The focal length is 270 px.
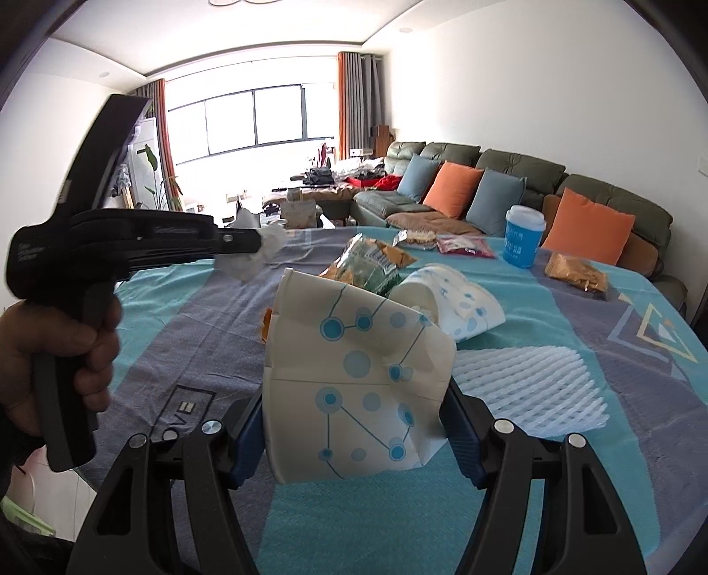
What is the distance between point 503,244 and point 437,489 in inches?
14.86

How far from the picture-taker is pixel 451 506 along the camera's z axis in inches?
4.09

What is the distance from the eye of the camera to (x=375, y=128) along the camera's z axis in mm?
3102

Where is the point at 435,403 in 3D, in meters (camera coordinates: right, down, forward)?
(0.029, 0.035, 0.093)

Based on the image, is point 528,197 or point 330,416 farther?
point 528,197

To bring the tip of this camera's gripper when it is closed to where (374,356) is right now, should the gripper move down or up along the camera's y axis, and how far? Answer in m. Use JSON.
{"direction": "up", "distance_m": 0.019}

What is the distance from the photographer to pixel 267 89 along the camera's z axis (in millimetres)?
3506

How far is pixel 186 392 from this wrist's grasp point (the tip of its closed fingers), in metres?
0.134

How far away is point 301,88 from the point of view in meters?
3.696

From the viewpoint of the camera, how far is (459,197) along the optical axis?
5.204ft

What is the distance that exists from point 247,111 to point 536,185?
4.807 meters

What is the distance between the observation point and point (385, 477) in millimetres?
121

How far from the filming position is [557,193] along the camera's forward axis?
3.582 ft

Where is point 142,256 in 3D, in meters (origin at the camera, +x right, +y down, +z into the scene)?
(-0.101, -0.024, 0.097)

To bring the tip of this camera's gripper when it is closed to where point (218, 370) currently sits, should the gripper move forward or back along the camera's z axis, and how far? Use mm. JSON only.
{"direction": "forward", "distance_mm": 57}

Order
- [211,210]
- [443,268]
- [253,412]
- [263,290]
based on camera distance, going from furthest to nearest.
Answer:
[211,210]
[263,290]
[443,268]
[253,412]

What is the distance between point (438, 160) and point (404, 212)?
0.660 metres

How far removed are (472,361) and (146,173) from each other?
3.740 m

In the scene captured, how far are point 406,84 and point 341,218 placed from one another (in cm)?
200.7

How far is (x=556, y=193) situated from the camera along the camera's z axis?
1095 mm

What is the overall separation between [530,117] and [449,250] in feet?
5.987

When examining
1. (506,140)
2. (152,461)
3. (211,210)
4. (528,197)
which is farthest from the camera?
(211,210)

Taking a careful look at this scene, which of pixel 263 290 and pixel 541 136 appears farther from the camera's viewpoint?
pixel 541 136

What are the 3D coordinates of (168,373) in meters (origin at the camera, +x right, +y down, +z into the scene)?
(-0.154, 0.054, 0.179)

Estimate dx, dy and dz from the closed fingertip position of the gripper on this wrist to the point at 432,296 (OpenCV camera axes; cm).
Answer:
(5.1, -4.4, 5.3)

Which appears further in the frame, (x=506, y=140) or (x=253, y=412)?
(x=506, y=140)

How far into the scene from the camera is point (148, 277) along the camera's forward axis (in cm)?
32.1
